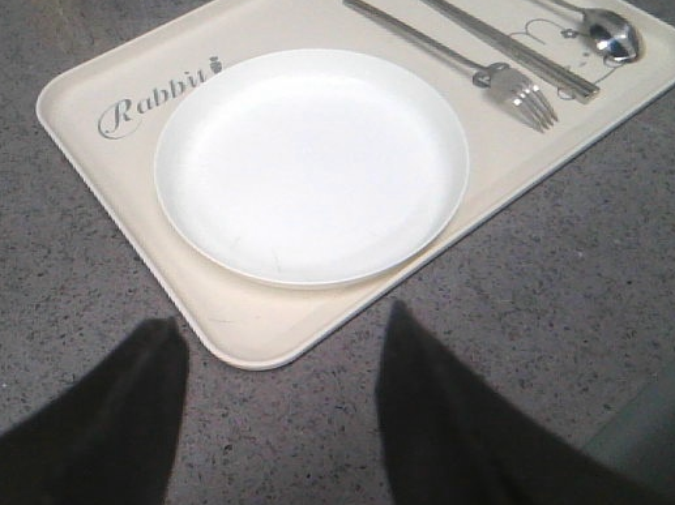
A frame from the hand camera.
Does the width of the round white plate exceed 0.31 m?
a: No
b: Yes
a

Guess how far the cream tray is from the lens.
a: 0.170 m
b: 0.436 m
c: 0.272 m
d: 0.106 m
b

